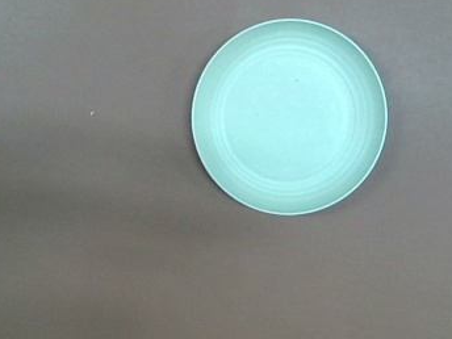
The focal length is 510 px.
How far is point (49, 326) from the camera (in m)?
0.66
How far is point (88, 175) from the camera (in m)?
0.63
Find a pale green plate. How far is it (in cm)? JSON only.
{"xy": [289, 108], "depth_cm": 60.2}
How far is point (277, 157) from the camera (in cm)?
61.0
